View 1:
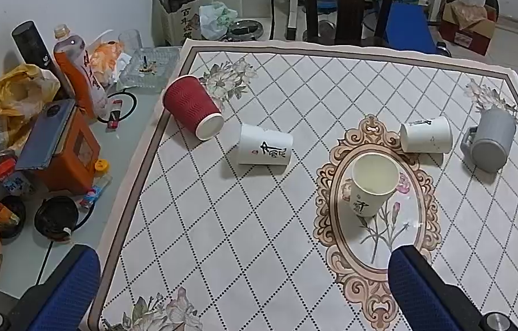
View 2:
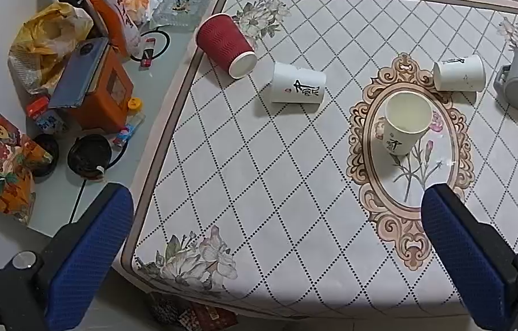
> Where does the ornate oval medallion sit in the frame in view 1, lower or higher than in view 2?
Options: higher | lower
lower
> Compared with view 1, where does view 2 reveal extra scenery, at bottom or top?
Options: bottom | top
bottom
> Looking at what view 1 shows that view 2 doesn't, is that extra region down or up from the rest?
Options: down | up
up
